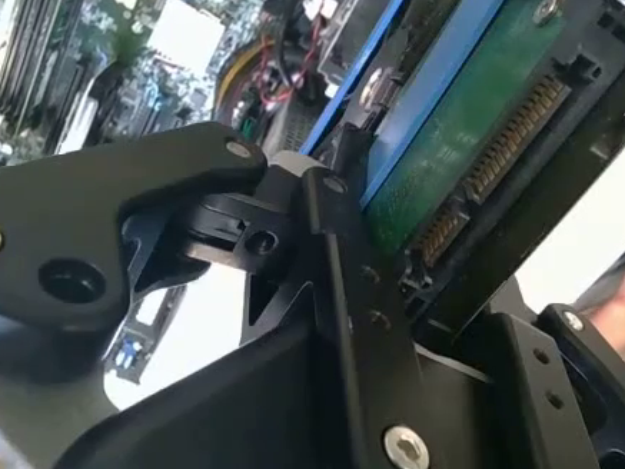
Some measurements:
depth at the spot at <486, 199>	9.8 cm.
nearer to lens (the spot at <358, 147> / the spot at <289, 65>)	The spot at <358, 147>.
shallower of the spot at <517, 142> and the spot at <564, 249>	The spot at <517, 142>.
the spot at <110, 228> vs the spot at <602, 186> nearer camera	The spot at <110, 228>.
